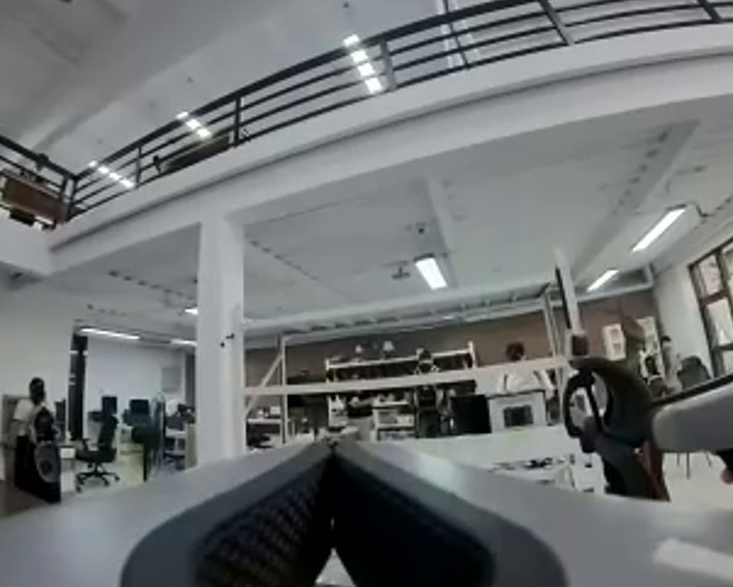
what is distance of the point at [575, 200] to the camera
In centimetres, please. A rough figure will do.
About 348 centimetres.
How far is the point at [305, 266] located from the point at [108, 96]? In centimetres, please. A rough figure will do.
About 369 centimetres.
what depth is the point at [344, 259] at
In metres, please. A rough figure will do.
About 4.34 metres.
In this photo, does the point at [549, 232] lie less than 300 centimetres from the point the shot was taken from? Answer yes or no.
No.
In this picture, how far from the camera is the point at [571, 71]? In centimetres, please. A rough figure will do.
About 180 centimetres.
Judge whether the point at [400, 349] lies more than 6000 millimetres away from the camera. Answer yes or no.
Yes.
